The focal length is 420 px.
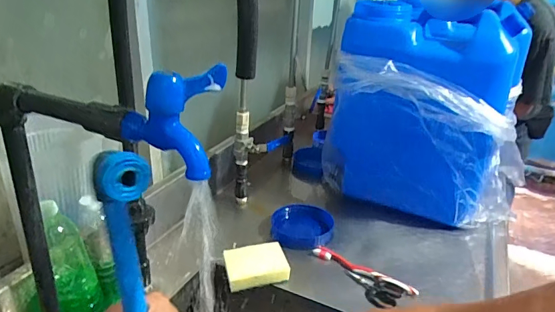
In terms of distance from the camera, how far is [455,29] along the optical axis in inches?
37.95

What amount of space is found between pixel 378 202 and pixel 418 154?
15.4cm

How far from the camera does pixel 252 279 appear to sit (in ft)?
2.198

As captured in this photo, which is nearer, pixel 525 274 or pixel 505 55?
pixel 505 55

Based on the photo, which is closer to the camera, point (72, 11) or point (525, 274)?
point (72, 11)

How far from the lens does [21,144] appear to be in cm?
41.4

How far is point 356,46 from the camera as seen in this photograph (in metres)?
0.809

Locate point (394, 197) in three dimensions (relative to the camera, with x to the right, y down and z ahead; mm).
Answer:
(249, 89, 888)

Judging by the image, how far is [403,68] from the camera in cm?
76.4

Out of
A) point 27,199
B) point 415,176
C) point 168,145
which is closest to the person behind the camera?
point 168,145

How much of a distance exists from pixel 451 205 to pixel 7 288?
0.759m

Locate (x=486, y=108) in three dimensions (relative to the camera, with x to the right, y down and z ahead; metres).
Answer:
(0.374, -0.086, 0.745)

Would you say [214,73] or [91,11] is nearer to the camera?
[214,73]

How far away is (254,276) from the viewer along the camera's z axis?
2.210ft

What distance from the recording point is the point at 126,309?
1.215 ft

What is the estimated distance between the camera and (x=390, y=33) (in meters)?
0.784

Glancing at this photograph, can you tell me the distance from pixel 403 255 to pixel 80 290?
545 millimetres

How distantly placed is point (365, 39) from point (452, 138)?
0.812 ft

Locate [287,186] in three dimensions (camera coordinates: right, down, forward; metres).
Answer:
(0.027, 0.080, 1.090)

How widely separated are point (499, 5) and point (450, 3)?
366 mm

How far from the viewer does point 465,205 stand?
2.724 ft

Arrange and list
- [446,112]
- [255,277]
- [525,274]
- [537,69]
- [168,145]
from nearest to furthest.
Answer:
[168,145] < [255,277] < [446,112] < [537,69] < [525,274]

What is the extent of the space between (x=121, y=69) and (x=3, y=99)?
16.1 centimetres
